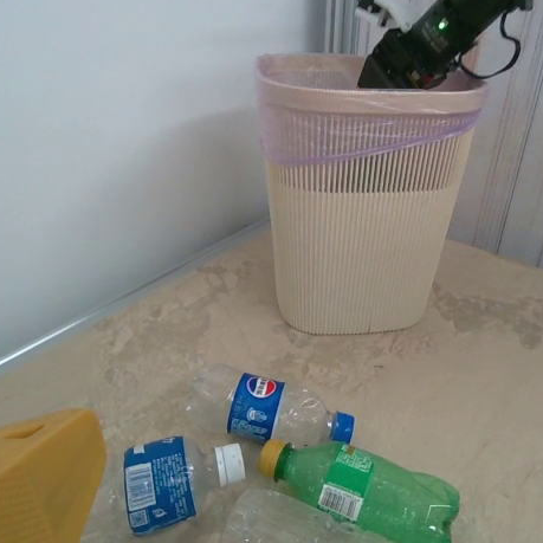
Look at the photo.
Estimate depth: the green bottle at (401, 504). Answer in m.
Approx. 0.338 m
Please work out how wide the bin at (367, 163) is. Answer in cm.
Approx. 20.4 cm
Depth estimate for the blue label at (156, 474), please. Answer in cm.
Approx. 34.2 cm
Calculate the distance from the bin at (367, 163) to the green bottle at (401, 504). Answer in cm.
Approx. 29.9 cm
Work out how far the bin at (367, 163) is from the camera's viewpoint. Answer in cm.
Approx. 45.5 cm
